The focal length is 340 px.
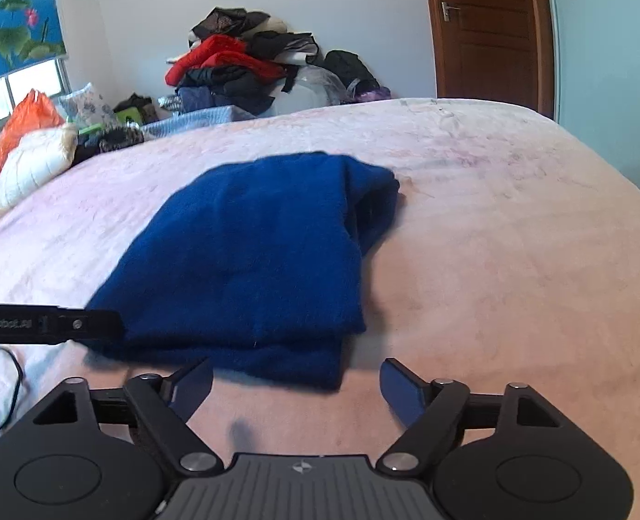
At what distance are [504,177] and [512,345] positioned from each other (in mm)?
243

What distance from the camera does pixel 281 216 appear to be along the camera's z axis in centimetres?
24.8

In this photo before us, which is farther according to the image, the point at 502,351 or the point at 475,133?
the point at 475,133

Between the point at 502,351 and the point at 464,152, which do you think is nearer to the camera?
the point at 502,351

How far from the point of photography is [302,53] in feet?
6.007

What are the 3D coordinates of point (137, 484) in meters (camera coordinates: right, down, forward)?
(-0.030, 0.037, 0.043)

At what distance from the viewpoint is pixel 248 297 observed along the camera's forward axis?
0.201 m

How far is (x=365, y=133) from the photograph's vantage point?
536mm

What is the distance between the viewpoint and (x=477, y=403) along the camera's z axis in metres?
0.082

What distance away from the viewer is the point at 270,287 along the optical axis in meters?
0.203

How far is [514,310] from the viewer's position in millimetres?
192

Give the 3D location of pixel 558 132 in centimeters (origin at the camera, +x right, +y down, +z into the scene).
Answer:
(41.6, -22.8, 46.5)

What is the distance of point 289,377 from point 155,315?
0.099m

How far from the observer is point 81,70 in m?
2.085

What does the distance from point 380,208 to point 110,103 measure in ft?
10.502

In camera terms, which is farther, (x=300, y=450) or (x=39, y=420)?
(x=300, y=450)

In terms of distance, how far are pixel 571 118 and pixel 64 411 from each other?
1.434m
